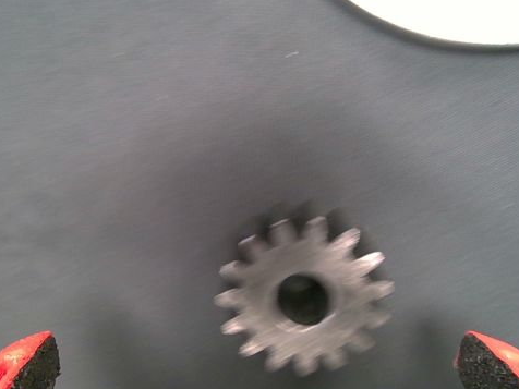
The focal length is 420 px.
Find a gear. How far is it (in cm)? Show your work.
Pixel: (303, 296)
Endpoints: (286, 220), (320, 360)
Apparent span = √((320 − 286)² + (360 − 220)²) = 144 px
True span ≈ 3.8 cm
Depth = focal length × true span / apparent span = 420 × 3.8 / 144 = 11.1 cm
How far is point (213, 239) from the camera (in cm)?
12.7
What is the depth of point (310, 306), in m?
0.118
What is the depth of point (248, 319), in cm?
11.2
